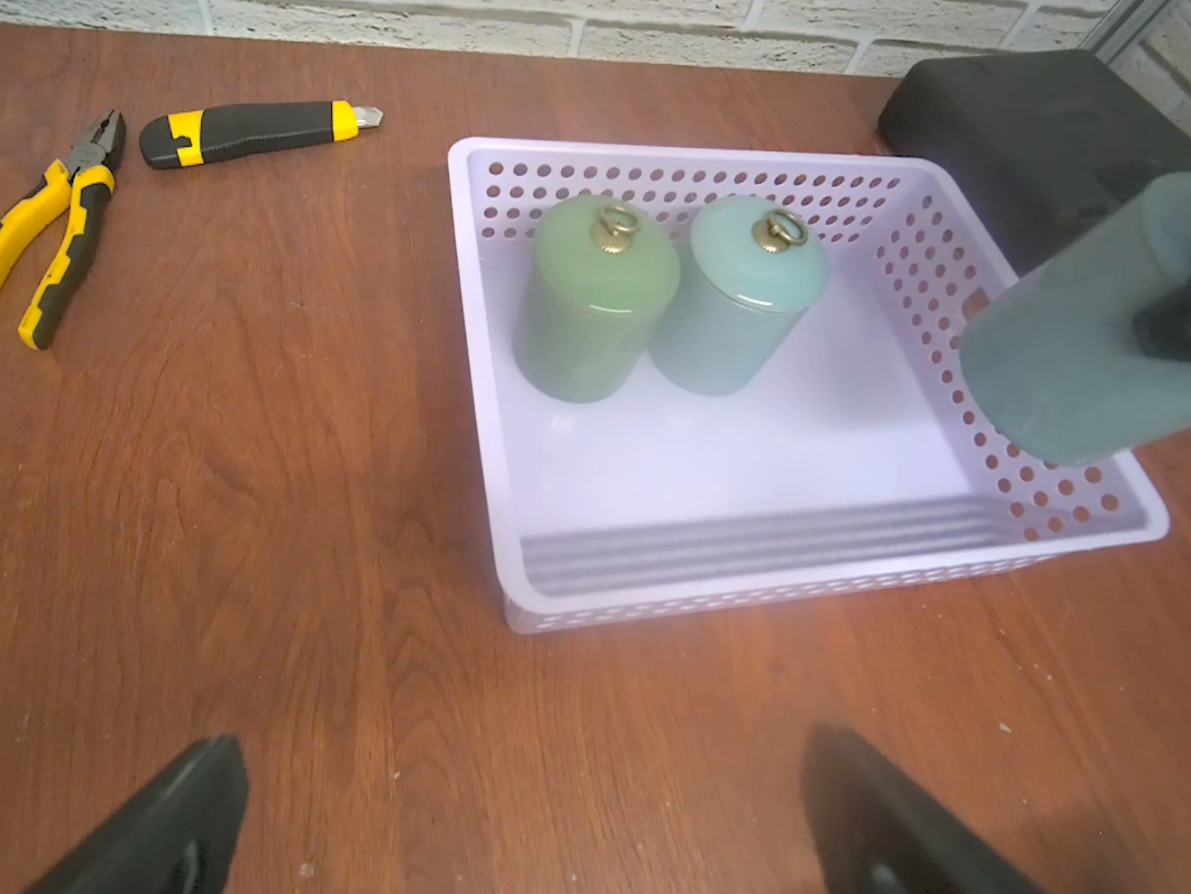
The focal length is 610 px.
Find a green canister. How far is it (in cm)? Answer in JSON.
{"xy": [605, 275], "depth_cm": 30.7}
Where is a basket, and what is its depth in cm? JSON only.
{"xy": [671, 501], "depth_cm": 35.1}
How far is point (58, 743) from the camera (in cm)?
25.1
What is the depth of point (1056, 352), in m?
0.244
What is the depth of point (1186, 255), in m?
0.208
